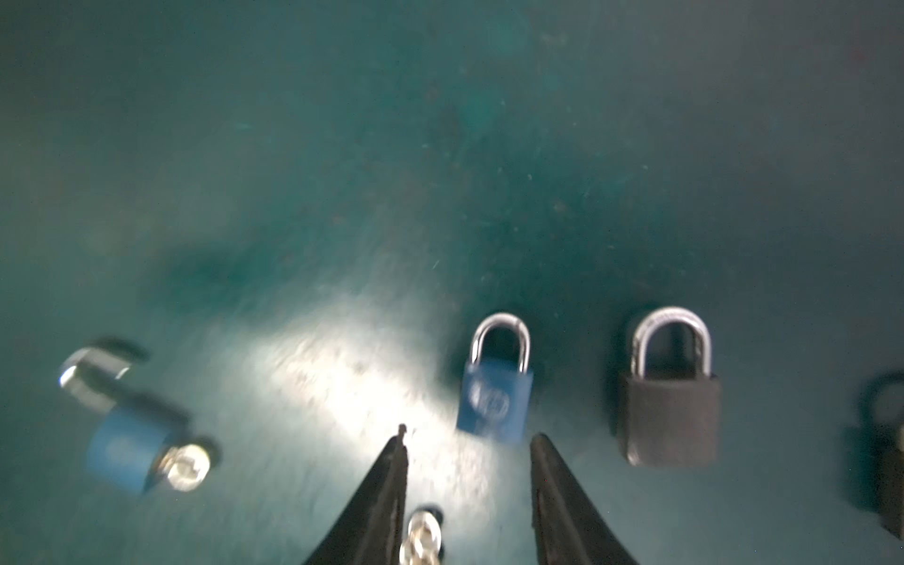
If the black padlock at (669, 420) and the closed blue padlock at (495, 398) traded places, would the black padlock at (669, 420) end up to the right or left of the closed blue padlock at (495, 398)?
Options: left | right

left

If the gripper's lateral error is its position minus the black padlock at (669, 420)'s, with leftward positive in the camera view, is that error positive or negative?
Options: negative | positive

positive

